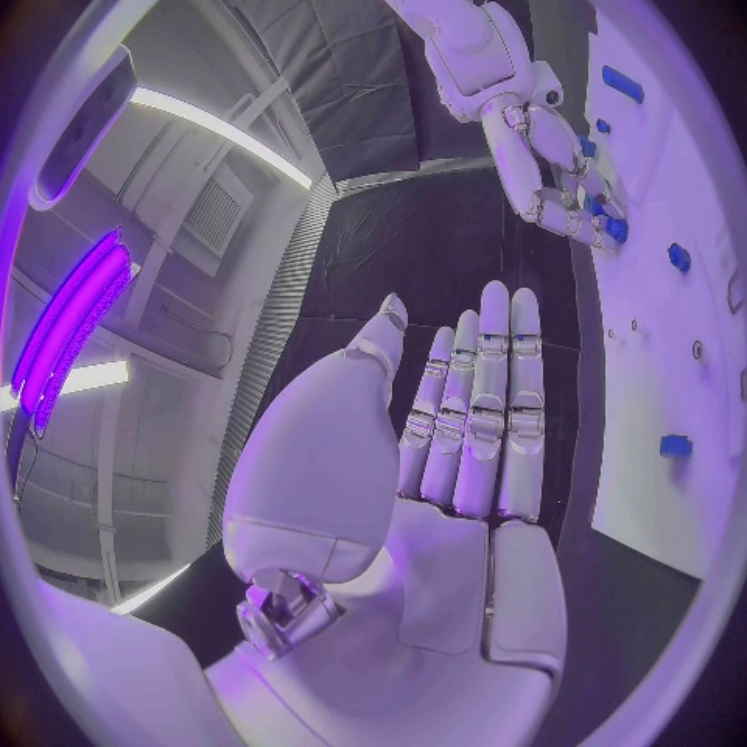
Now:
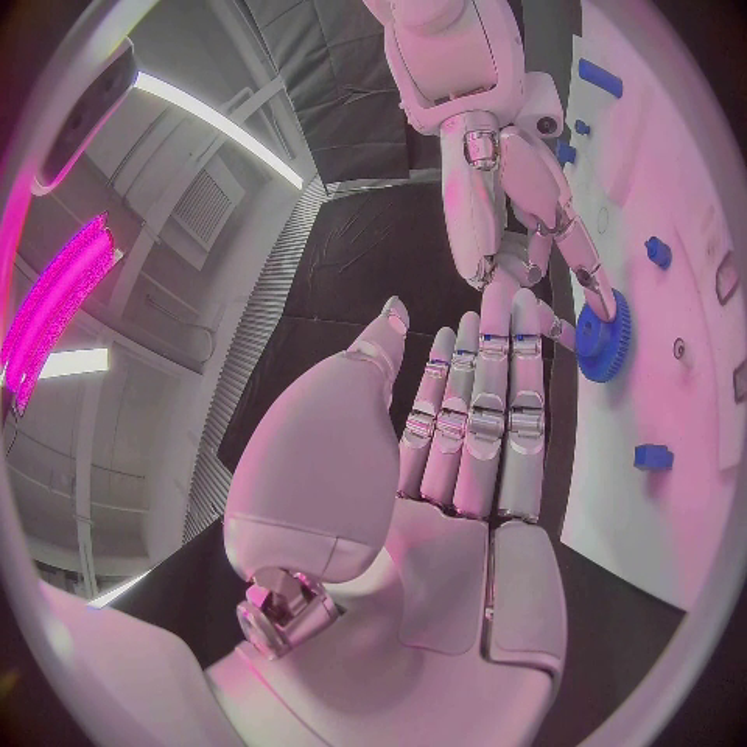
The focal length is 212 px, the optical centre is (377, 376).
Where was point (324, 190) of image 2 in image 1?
[334, 188]
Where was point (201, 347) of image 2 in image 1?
[219, 352]
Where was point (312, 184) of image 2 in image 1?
[320, 184]
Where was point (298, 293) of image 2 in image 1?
[313, 293]
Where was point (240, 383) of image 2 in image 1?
[260, 386]
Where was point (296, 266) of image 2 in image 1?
[310, 267]
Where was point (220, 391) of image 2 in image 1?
[240, 394]
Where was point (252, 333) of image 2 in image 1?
[270, 336]
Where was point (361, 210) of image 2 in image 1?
[373, 206]
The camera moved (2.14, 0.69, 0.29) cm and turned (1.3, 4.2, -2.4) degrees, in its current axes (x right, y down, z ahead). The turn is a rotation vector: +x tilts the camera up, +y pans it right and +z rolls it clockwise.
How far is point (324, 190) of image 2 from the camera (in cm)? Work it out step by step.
Same point in image 1: (334, 188)
Lens distortion: too large to triangulate
Depth by eye ≈ 139.8 cm
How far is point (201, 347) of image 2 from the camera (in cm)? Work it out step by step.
Same point in image 1: (219, 352)
Lens distortion: too large to triangulate
Depth by eye ≈ 145.0 cm
